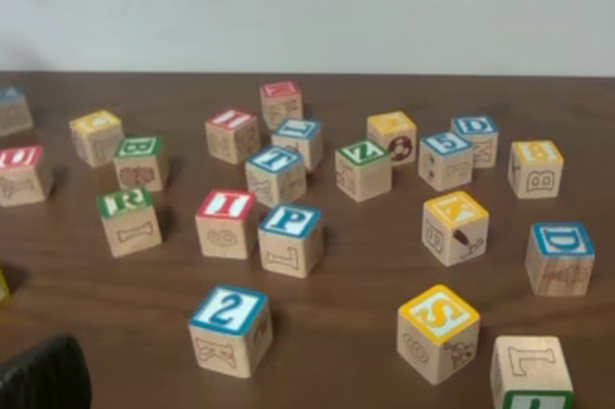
[request] The arm sets a ruler down so it separates the yellow-faced cube located at x=455, y=218 from the red-lettered cube located at x=227, y=216. Which side of the ruler is the red-lettered cube located at x=227, y=216 on in the image, right or left?
[reply] left
[request] A person stands in front of the camera, facing it. Which of their hands, left or right, is nearer to the yellow-faced cube located at x=455, y=218?
[reply] left
[request] If the green-faced cube located at x=529, y=371 stays put and the red-lettered cube located at x=227, y=216 is nudged so they separate, which way is the red-lettered cube located at x=227, y=216 nudged, right or left, as the camera sees it?
[reply] left
